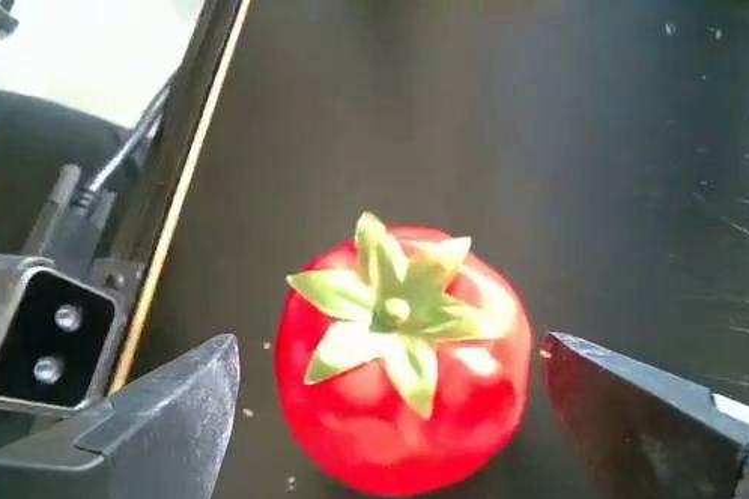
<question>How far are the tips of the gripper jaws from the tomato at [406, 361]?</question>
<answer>Approximately 0.004m</answer>
